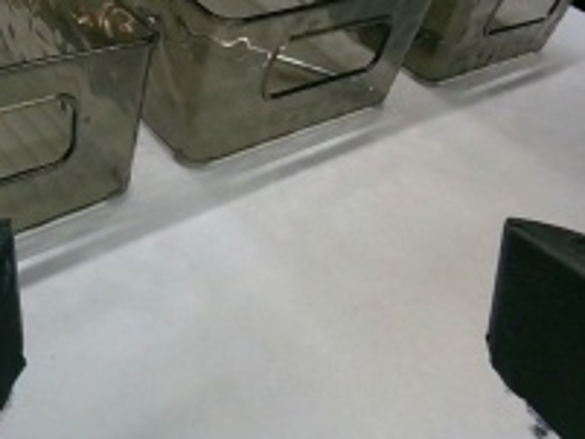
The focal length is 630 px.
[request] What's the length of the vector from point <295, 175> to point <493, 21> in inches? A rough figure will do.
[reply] approx. 8 in
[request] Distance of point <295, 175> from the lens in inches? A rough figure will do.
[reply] approx. 12 in
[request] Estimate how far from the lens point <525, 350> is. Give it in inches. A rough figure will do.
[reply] approx. 4 in
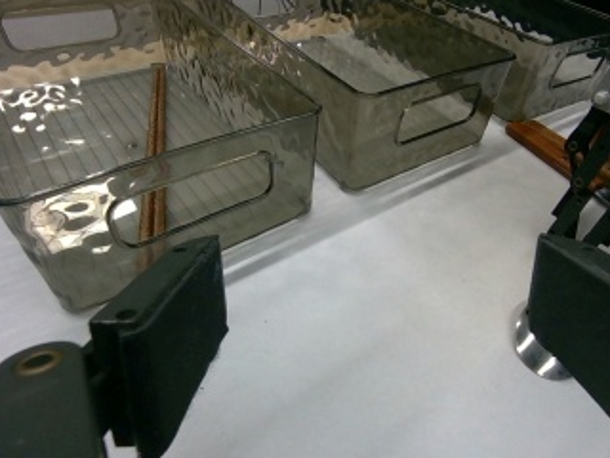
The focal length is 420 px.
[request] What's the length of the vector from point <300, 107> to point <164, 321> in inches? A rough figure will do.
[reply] approx. 8 in
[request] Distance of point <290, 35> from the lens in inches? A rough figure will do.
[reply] approx. 19 in
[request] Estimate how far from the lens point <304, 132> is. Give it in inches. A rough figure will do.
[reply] approx. 9 in
